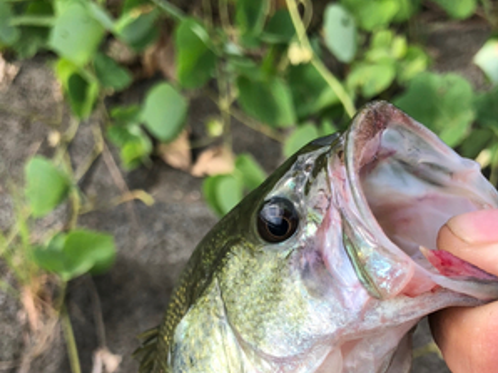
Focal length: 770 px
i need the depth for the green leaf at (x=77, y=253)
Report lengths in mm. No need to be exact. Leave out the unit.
340

